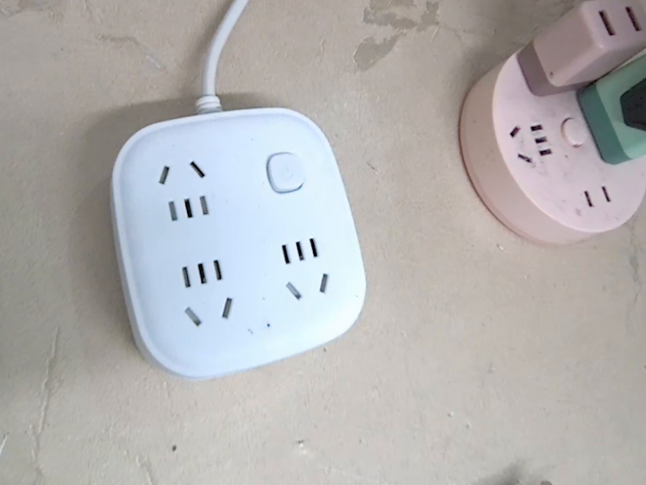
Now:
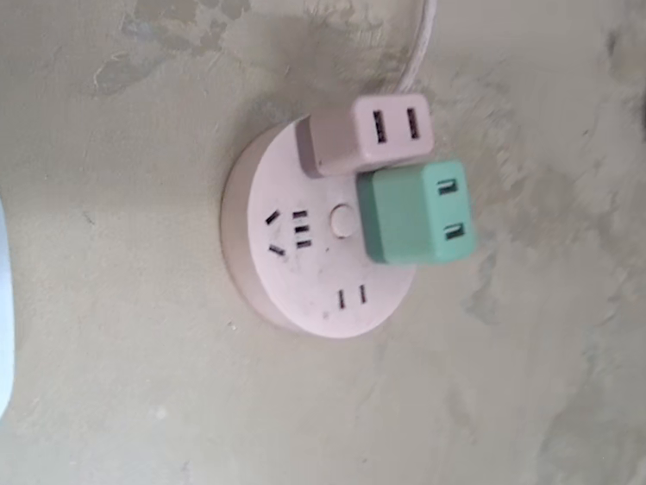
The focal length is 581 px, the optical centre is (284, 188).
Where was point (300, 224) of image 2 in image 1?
[538, 136]
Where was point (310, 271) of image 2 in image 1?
[557, 174]
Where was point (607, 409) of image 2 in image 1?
out of view
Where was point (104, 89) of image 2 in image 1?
[362, 65]
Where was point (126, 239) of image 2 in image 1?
[402, 180]
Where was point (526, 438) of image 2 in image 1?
out of view
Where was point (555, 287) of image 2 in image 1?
out of view
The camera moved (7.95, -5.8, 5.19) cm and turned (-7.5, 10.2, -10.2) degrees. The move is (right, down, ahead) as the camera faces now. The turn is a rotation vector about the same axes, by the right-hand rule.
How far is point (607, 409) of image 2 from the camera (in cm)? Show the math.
Same point in image 1: out of view, so can't triangulate
Estimated depth ≈ 40.9 cm
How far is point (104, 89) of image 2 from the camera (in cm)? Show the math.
Same point in image 1: (362, 65)
Lens distortion: small, but non-square pixels can throw off triangulation
Estimated depth ≈ 25.4 cm
